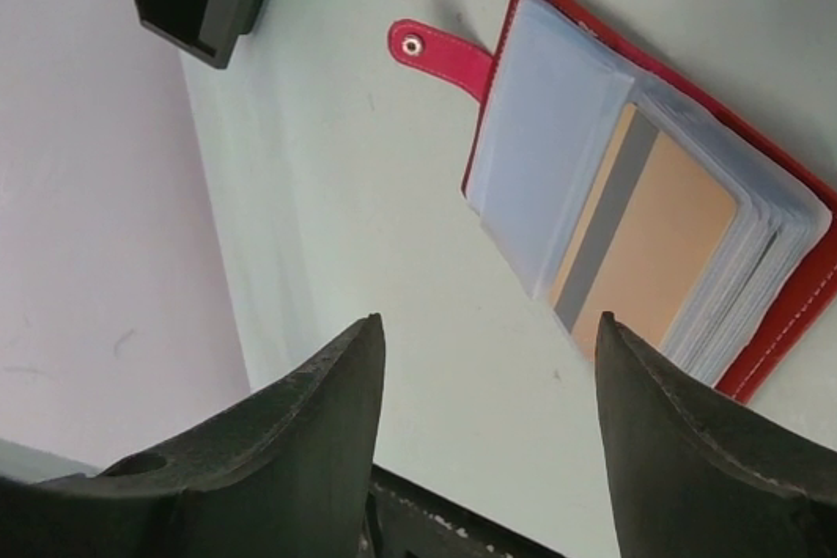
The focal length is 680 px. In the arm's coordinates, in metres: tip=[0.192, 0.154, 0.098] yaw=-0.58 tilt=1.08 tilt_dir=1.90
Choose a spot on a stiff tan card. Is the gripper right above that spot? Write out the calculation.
Stiff tan card: pixel (658, 212)
Going straight down, the gripper lands at: (701, 278)
Error right in the image ≈ -0.020 m
Error up in the image ≈ 0.014 m
Image right, in the arm's axes = (cos(yaw), sin(yaw)) = (cos(-0.58), sin(-0.58)) = (0.836, -0.548)
Image up, in the arm's axes = (-sin(yaw), cos(yaw)) = (0.548, 0.836)
Move = error right · image right + error up · image up = -0.020 · (0.836, -0.548) + 0.014 · (0.548, 0.836) = (-0.009, 0.023) m
Target = tip + move = (0.192, 0.154) + (-0.009, 0.023) = (0.183, 0.177) m
Distance to move = √((-0.009)² + 0.023²) = 0.025 m
Lined up (within 0.02 m)? 0.025 ≥ 0.02, so no
